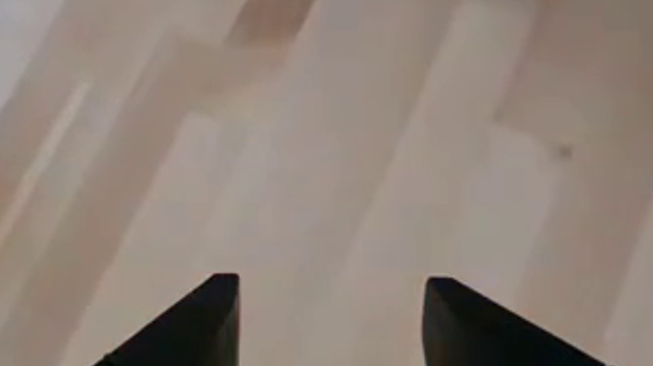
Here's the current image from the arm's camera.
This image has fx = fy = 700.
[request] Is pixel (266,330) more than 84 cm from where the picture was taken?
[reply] No.
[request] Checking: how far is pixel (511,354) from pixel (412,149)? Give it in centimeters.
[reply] 35.1 cm.
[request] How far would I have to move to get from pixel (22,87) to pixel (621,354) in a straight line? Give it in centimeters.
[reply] 42.5 cm.
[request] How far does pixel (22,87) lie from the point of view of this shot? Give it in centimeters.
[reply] 49.5 cm.
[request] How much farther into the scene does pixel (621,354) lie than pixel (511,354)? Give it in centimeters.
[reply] 29.3 cm.
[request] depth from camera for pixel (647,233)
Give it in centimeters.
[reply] 39.0 cm.
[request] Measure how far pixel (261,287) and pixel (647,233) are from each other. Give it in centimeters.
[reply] 21.5 cm.
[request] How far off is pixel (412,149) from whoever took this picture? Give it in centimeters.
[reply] 42.7 cm.
